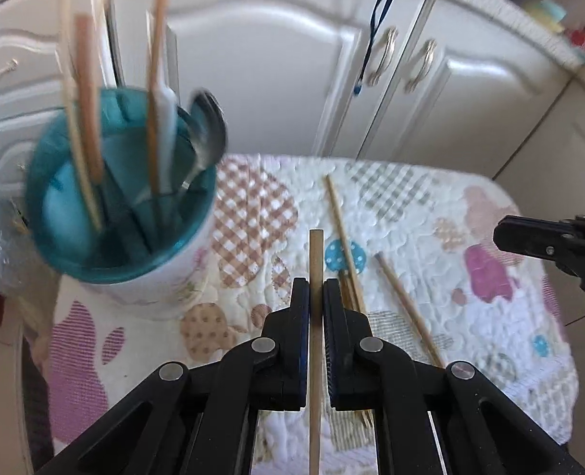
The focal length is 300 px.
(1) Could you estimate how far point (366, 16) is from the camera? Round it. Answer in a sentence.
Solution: Point (366, 16) is at a depth of 0.32m.
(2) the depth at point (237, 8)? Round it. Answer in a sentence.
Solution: Looking through the camera, point (237, 8) is about 0.30m away.
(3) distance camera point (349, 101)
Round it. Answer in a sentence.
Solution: Point (349, 101) is at a depth of 0.46m.
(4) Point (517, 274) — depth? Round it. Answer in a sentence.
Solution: Looking through the camera, point (517, 274) is about 0.30m away.
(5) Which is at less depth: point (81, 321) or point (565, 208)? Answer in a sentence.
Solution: Checking point (81, 321) against point (565, 208), the one with less depth is point (81, 321).
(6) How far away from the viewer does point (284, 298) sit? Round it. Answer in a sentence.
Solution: Point (284, 298) is at a depth of 0.25m.
